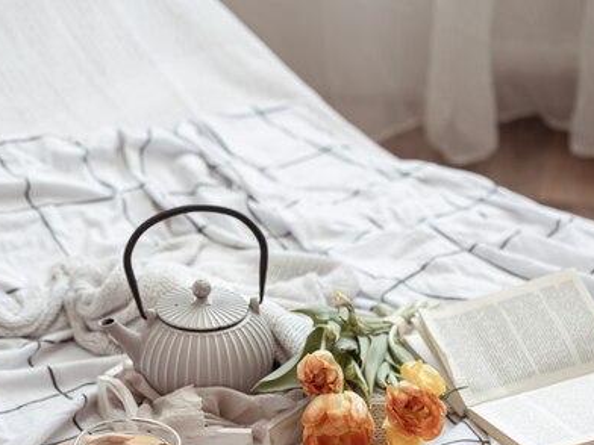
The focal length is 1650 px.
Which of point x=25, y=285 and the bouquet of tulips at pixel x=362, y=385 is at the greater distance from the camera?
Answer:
point x=25, y=285
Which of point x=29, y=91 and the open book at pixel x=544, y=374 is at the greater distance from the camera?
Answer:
point x=29, y=91
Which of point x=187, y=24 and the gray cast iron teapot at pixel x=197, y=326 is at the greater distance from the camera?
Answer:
point x=187, y=24
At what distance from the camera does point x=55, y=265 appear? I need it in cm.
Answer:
~212 centimetres
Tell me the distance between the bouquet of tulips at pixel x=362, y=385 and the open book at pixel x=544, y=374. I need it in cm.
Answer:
~23 centimetres
